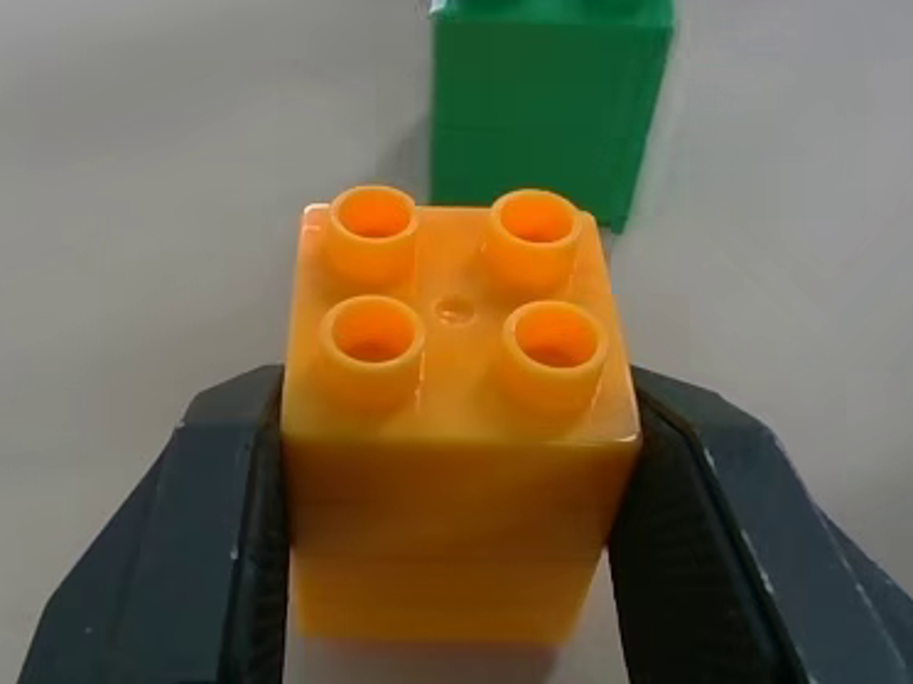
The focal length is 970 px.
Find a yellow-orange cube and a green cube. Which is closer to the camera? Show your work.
Yellow-orange cube: at (447, 410), depth: about 8.3 cm
Green cube: at (553, 42), depth: about 12.9 cm
Compare the depths: 8.3 < 12.9
Answer: yellow-orange cube
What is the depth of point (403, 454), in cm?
8.2
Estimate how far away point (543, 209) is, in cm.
9.6
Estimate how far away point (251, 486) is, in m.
0.075
